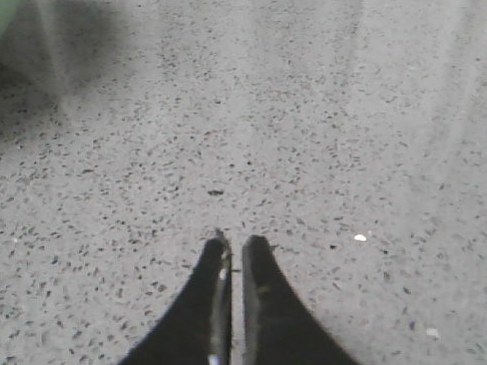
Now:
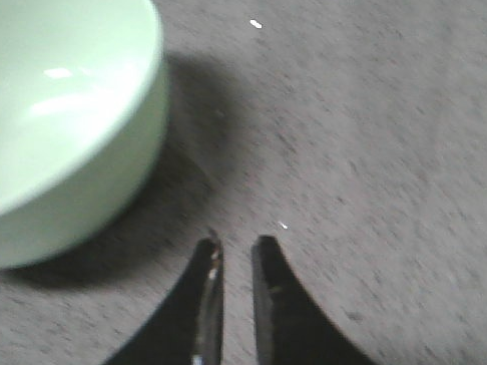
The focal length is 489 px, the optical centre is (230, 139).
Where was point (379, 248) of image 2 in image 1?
[255, 139]
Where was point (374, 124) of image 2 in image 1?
[263, 51]
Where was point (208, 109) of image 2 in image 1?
[84, 33]
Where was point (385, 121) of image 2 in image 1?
[275, 49]
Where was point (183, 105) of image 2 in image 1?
[56, 29]
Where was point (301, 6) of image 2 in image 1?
out of view
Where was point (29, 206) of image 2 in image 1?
out of view
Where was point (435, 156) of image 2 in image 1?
[324, 74]
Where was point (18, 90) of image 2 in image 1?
out of view
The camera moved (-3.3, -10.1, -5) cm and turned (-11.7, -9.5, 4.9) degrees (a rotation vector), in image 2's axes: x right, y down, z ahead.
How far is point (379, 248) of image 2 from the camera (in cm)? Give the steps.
Match in image 1: (255, 139)
Lens distortion: small
Corrected for the turn = (255, 139) rotated by (11.7, 9.5, -4.9) degrees = (335, 31)
Parallax in y = 31 − 248 = -217 px
Pixels from centre = 31 − 139 = -108 px
Depth = (focal length × move down − pixels from centre × move ahead) ÷ parallax = (489 × (-10.1) − (-108) × (-5)) ÷ (-217) = (-4938.9 − 540) ÷ (-217) = -5478.9 ÷ (-217) = 25.2 cm
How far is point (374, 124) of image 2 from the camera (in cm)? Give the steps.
Match in image 1: (263, 51)
Lens distortion: small
Corrected for the turn = (263, 51) rotated by (11.7, 9.5, -4.9) degrees = (338, -68)
Parallax in y = -68 − 124 = -192 px
Pixels from centre = -68 − 139 = -207 px
Depth = (focal length × move down − pixels from centre × move ahead) ÷ parallax = (489 × (-10.1) − (-207) × (-5)) ÷ (-192) = (-4938.9 − 1035) ÷ (-192) = -5973.9 ÷ (-192) = 31.1 cm
